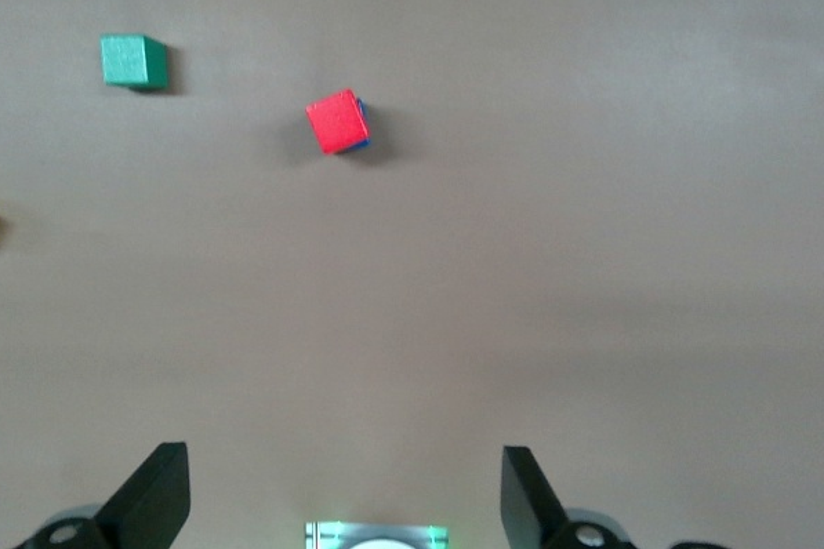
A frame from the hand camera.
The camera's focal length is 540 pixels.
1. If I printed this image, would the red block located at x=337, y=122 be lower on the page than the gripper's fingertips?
No.
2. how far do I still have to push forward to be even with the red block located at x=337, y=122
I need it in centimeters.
39.1 cm.
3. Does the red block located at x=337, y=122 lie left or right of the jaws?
Left.
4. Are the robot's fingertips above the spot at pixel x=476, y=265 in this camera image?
No.
